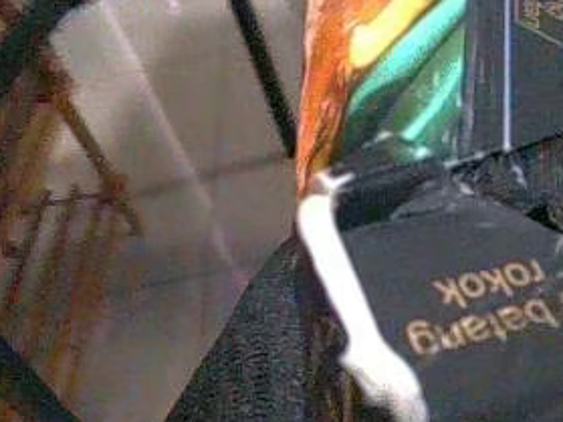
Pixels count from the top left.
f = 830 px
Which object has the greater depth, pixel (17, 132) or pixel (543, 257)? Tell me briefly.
Pixel (17, 132).
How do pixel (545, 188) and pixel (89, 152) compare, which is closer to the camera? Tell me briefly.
Should be pixel (545, 188).
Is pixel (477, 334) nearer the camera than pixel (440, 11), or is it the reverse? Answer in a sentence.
That's pixel (477, 334).
